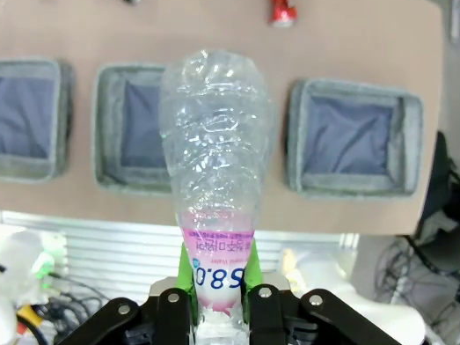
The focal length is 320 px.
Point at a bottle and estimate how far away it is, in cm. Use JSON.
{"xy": [217, 110], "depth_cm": 12.5}
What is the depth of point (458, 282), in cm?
126.4
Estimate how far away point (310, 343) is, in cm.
9.8
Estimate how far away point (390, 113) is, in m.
0.631
